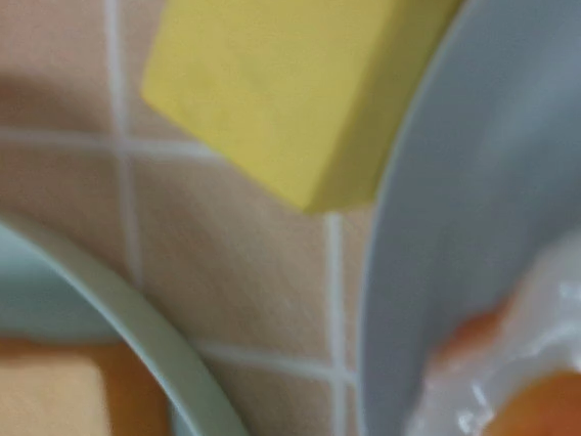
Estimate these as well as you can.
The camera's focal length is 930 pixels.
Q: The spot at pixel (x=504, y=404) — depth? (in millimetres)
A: It's 123 mm away.
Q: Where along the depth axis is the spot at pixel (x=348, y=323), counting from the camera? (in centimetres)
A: The camera is 16.2 cm from the spot at pixel (x=348, y=323).
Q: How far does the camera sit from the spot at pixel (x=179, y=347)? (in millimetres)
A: Around 179 mm.
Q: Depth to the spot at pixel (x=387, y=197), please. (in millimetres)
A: About 131 mm.
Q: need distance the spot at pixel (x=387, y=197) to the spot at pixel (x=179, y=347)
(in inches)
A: 2.5 in
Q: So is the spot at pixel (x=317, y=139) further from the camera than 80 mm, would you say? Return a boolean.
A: true
